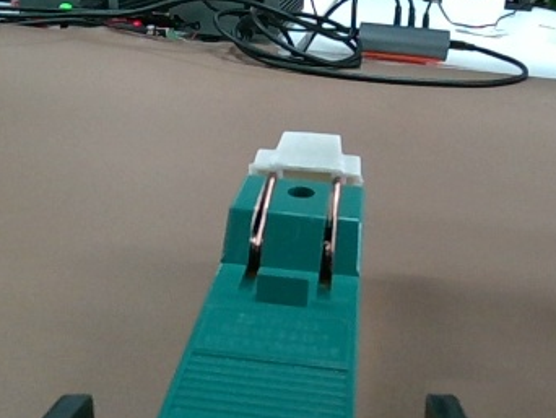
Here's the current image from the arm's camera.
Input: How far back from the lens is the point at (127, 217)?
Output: Roughly 28.9 centimeters
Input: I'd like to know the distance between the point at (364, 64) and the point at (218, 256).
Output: Roughly 38.3 centimeters
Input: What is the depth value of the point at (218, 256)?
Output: Roughly 26.3 centimeters
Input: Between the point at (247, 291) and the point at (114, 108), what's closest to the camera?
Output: The point at (247, 291)
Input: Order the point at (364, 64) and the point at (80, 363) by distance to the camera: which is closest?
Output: The point at (80, 363)
